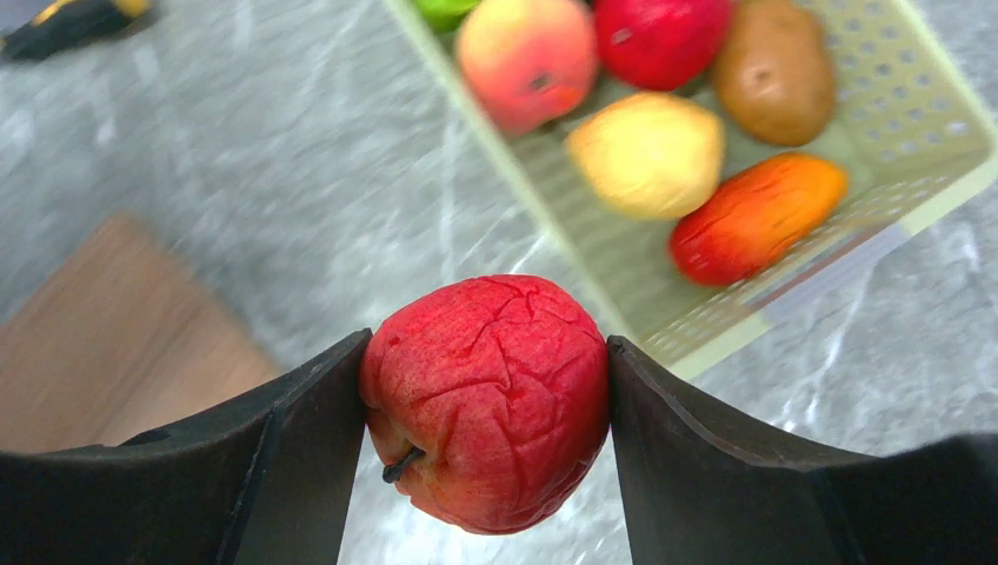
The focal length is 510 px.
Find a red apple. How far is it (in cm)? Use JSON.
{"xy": [490, 401], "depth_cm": 11.1}
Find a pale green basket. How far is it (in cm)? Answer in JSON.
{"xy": [906, 130], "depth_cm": 28.1}
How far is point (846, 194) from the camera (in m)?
0.316
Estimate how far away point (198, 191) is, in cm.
34.6
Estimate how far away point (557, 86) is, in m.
0.281
